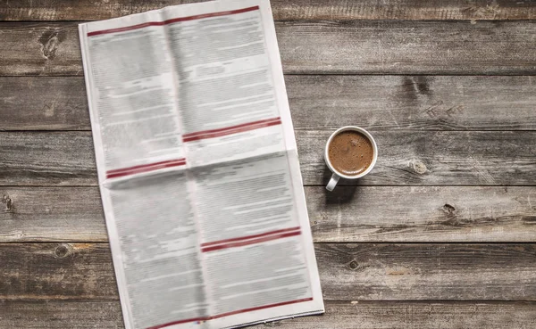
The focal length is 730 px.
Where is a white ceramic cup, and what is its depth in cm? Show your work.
Location: (341, 175)
Opposite edges: (328, 190), (365, 130)
Size in the image = sqrt((365 - 328)**2 + (190 - 130)**2) = 70 px
Physical size ~ 10.2 cm
Distance from the camera = focal length * physical size / size in the image = 730 * 10.2 / 70 = 106.4 cm
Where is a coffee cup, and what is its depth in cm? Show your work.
Location: (349, 154)
Opposite edges: (328, 190), (364, 130)
Size in the image = sqrt((364 - 328)**2 + (190 - 130)**2) = 70 px
Physical size ~ 10.2 cm
Distance from the camera = focal length * physical size / size in the image = 730 * 10.2 / 70 = 106.4 cm
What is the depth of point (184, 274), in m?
1.08
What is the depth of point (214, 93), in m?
1.10
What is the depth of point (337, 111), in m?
1.10
